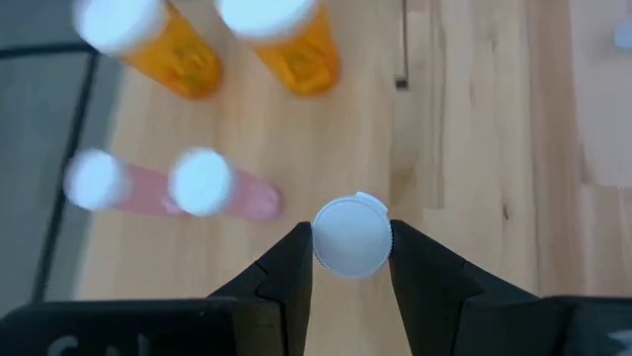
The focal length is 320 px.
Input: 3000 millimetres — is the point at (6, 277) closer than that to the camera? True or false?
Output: True.
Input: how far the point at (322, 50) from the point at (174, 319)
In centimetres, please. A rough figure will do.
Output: About 15 centimetres apart.
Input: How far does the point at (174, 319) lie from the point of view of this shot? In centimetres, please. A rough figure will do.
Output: 4 centimetres.
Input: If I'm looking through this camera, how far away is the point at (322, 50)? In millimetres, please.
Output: About 162 millimetres.
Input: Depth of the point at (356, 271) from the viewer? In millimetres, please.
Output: Estimated at 96 millimetres.
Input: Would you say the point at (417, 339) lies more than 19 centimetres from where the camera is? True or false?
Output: False.
